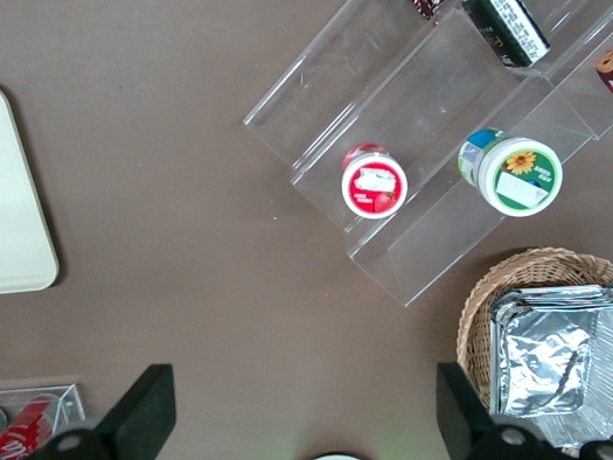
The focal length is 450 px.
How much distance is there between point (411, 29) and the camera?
482mm

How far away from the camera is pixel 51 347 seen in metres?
0.647

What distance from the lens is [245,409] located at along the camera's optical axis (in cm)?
66.4

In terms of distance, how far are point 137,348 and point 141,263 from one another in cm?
12.9

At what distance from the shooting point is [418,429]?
0.660m

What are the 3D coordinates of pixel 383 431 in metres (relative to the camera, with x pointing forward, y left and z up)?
(0.664, -0.114, -0.296)

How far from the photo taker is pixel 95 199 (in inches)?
22.50

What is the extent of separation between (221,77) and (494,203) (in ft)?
1.133

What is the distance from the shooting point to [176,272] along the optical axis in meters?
0.598

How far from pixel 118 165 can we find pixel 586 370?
2.047 feet

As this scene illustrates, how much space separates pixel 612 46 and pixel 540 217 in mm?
244

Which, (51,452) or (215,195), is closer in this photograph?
(51,452)

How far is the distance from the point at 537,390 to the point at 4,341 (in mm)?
710

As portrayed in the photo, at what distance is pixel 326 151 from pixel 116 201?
26.8 cm

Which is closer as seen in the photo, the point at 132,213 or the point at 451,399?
the point at 451,399

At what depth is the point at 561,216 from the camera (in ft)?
1.776

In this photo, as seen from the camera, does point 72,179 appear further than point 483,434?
Yes

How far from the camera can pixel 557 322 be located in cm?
50.3

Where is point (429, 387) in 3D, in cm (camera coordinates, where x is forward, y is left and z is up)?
(63.5, -17.4, -22.3)

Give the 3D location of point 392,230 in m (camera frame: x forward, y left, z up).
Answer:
(0.544, -0.106, 0.000)

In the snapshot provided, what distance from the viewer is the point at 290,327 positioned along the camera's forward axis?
0.616 m

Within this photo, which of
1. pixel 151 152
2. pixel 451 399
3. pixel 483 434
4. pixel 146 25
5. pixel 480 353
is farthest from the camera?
pixel 480 353

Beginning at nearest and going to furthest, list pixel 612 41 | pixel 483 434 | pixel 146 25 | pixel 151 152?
pixel 483 434 < pixel 612 41 < pixel 146 25 < pixel 151 152
